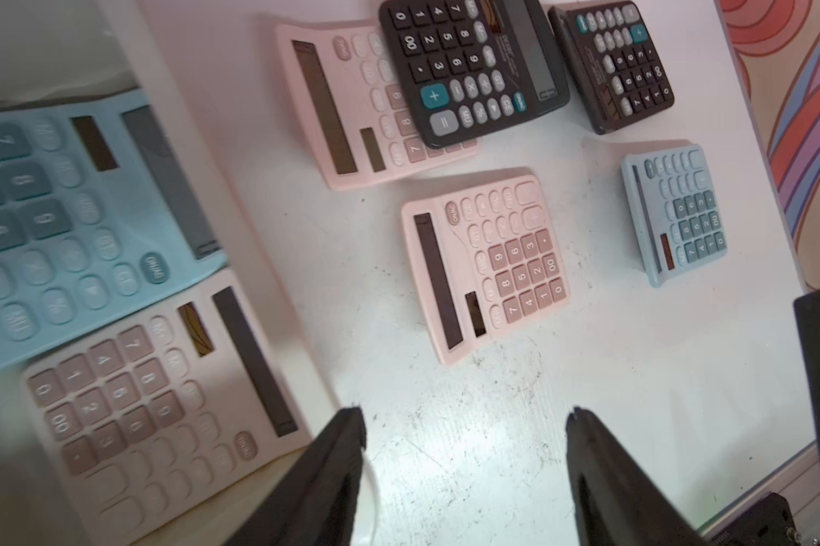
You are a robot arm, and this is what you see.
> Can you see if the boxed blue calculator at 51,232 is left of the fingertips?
Yes
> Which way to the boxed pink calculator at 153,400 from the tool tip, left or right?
Left
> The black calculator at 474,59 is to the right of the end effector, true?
Yes
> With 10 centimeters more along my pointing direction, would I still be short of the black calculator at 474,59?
Yes
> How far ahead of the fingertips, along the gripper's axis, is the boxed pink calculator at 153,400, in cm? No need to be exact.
9 centimeters
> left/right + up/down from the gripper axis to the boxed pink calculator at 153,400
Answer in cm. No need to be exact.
19 centimeters to the left and 11 centimeters down
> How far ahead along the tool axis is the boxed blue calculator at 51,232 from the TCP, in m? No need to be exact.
0.11 meters
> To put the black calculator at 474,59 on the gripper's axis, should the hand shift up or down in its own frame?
Up
